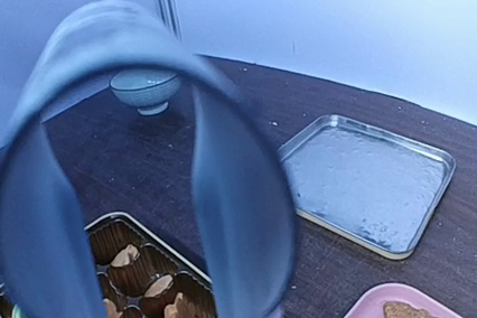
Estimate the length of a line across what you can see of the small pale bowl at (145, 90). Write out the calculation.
Physical span: about 9.1 cm
Opposite edges: (113, 92), (176, 92)
Span in pixels = 176 - 113 = 63 px
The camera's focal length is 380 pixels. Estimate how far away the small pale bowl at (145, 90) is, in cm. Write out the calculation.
Depth = focal length * physical span / span in pixels = 380 * 9.1 / 63 = 54.9 cm
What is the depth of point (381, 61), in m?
0.513
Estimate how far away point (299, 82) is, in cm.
58.7
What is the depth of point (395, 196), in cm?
34.8
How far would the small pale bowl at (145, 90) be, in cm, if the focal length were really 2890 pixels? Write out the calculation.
Depth = focal length * physical span / span in pixels = 2890 * 9.1 / 63 = 417.4 cm
